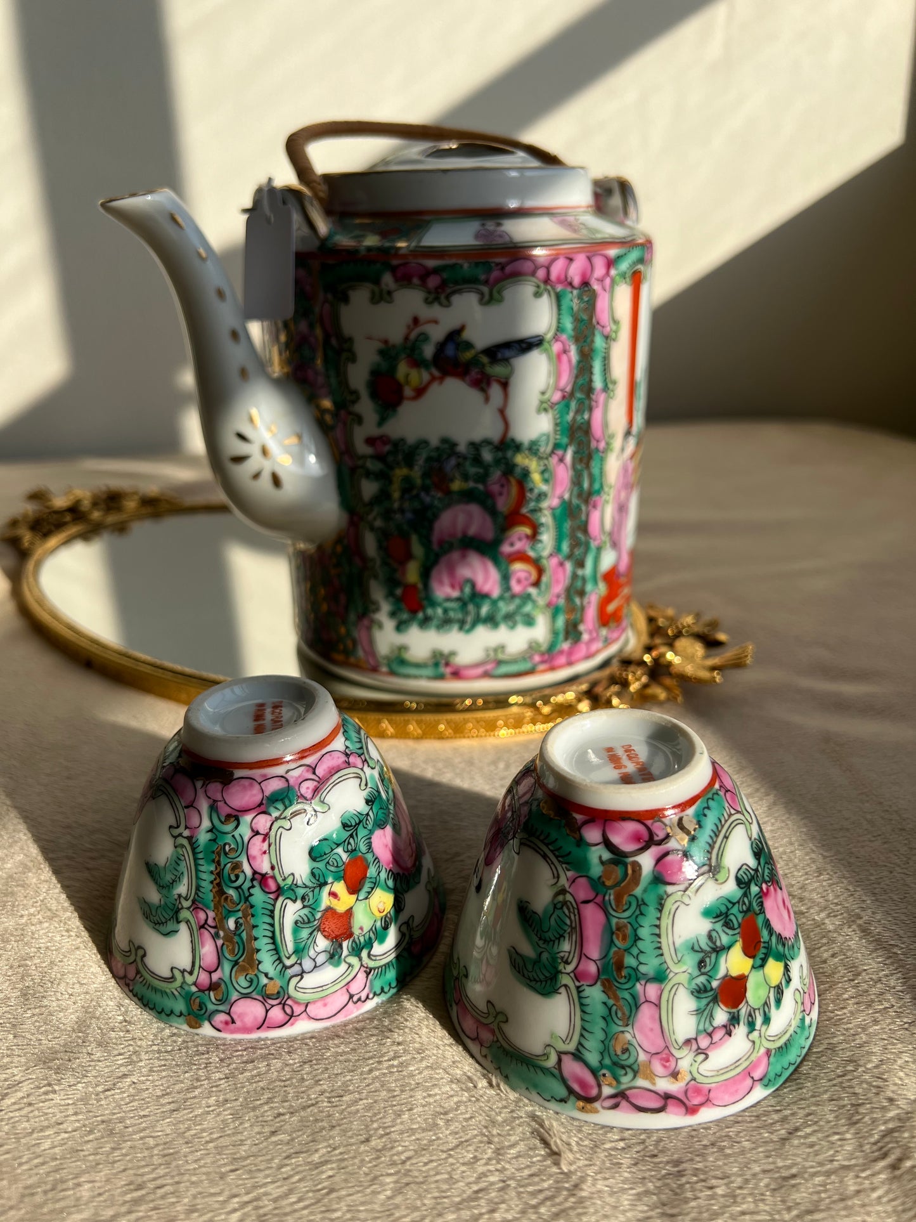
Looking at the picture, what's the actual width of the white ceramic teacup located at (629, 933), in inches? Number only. 3.1
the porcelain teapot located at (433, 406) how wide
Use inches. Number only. 5.8
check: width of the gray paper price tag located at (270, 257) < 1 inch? Yes.
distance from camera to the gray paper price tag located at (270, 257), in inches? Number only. 16.4
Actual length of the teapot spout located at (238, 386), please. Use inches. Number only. 3.9
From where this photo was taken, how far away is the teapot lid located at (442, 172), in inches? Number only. 16.0
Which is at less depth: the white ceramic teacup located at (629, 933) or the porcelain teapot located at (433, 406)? white ceramic teacup
